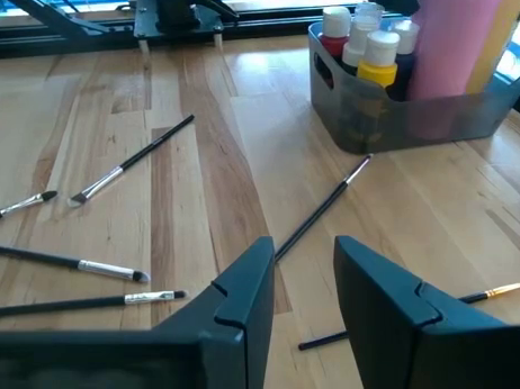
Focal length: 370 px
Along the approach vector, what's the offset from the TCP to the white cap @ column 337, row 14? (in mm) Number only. 281
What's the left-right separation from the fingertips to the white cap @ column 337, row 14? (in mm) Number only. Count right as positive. 47
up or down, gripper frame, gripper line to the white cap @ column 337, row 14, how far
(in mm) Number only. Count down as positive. -88
